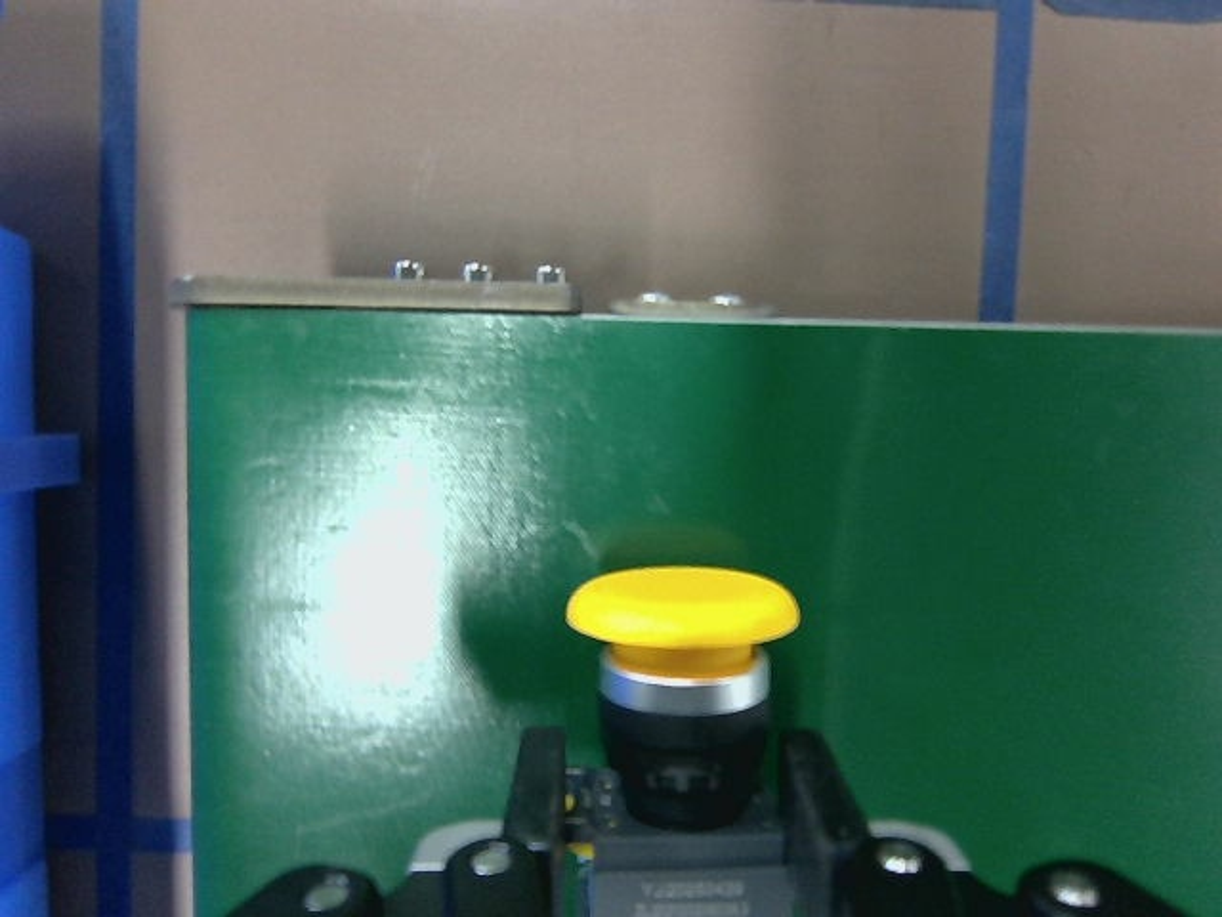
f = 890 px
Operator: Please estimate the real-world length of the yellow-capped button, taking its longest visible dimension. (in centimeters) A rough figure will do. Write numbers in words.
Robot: Four centimetres.
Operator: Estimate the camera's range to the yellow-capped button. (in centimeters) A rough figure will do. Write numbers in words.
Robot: Sixteen centimetres.
